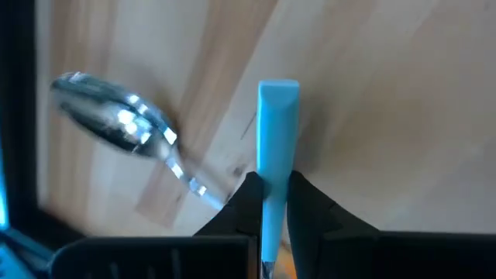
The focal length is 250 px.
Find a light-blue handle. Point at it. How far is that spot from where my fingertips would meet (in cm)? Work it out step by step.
Where the fingertips would meet: pixel (272, 185), depth ≈ 11.0 cm
Light-blue handle: pixel (277, 91), depth ≈ 7.8 cm
Forward = object depth - fingertip depth = 7.8 - 11.0 = -3.2 cm
Right of the fingertips ≈ -0.1 cm
Down from the fingertips ≈ -3.5 cm
Total distance = sqrt(forward^2 + right^2 + down^2) = sqrt((-3.2)^2 + (-0.1)^2 + (-3.5)^2) = 4.7 cm
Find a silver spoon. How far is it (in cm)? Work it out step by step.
Location: (116, 115)
Edges: (132, 153), (159, 109)
Size in the image = sqrt((159 - 132)^2 + (153 - 109)^2) = 52 px
Actual size ≈ 2.2 cm
Distance = focal length * actual size / size in the image = 250 * 2.2 / 52 = 10.6 cm
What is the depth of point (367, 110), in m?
0.088
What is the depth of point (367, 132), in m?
0.091
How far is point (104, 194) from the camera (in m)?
0.143
